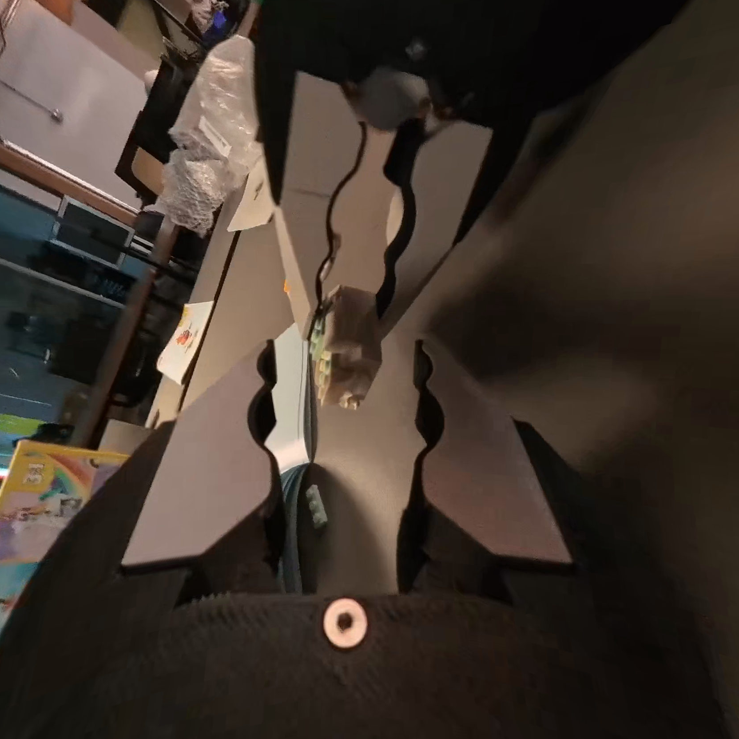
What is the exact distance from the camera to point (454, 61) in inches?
4.60

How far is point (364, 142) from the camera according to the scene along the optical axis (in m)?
0.13

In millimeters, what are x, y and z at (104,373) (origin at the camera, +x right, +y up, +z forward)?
(-1637, -31, 2108)

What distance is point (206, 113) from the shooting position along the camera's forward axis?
479mm

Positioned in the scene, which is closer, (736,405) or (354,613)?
(354,613)

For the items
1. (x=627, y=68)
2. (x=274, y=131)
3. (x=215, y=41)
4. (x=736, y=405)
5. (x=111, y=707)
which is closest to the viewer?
(x=111, y=707)

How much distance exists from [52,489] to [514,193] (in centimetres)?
46.0

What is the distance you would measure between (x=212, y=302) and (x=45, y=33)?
743.5 cm

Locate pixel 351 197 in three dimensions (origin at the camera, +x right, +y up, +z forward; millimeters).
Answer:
(-16, 140, 297)

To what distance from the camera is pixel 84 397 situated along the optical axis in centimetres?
453.9

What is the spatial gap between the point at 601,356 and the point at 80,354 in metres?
3.38

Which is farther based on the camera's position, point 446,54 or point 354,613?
point 446,54

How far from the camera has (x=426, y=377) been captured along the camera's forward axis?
0.13 m

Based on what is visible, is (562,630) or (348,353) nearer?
(562,630)

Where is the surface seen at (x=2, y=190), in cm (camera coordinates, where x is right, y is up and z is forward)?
(-475.2, 229.1, 441.7)

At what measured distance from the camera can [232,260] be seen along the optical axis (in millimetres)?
498

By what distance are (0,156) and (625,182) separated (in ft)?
18.03

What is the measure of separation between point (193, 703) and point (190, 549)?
0.02 meters

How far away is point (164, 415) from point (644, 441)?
560 millimetres

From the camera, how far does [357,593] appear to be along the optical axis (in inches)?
6.50

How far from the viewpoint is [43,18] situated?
4.71 meters

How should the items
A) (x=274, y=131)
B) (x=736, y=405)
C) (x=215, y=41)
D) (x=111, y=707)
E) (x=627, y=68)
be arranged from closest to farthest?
(x=111, y=707) < (x=736, y=405) < (x=274, y=131) < (x=627, y=68) < (x=215, y=41)

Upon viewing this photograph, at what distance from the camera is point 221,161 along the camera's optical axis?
57.2 centimetres
